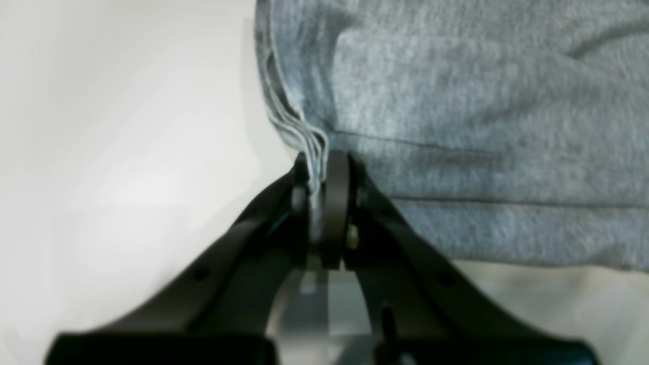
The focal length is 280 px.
1. please estimate depth for the hem seen at (314,147)
4.4 in.
2. How far from the hem seen at (314,147) is point (316,59)?
1.6 in.
3. camera to the shirt seen at (481,127) distance pls
4.8 in.
4. Say the depth of point (436,148).
4.7 in.
5. Which has the lower depth value, point (611,65) or point (378,150)?
Point (378,150).
6. Tell me the distance from the viewpoint to point (560,221).
4.8 in.
